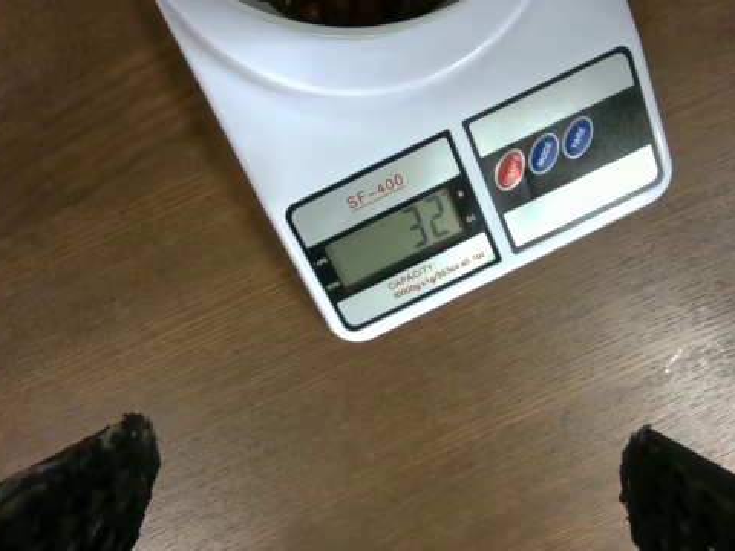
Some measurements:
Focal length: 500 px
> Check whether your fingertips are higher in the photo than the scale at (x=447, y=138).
No.
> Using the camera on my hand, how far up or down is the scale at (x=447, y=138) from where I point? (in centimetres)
3.7 cm up in the wrist view.
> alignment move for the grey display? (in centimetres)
Slide 0.9 cm to the right and 0.5 cm up.
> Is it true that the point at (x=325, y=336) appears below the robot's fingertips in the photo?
No.
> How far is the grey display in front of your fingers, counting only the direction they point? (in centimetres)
Estimated 10.9 cm.
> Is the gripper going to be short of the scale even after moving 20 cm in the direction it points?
no
